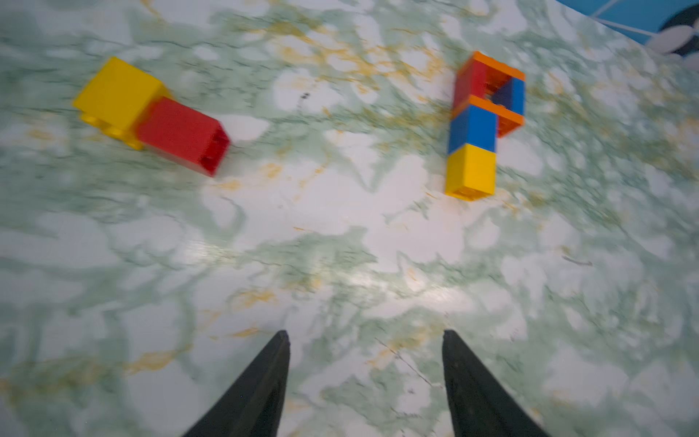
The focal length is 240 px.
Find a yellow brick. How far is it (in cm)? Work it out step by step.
Pixel: (120, 93)
Opposite edges: (103, 132), (139, 69)
Size in pixels = sqrt((139 - 103)^2 + (132 - 69)^2) = 73 px
True size: about 4.5 cm
Distance from the camera = focal length * true size / size in pixels = 240 * 4.5 / 73 = 14.8 cm
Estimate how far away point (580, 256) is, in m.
0.280
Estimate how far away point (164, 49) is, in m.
0.197
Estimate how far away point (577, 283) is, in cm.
27.2
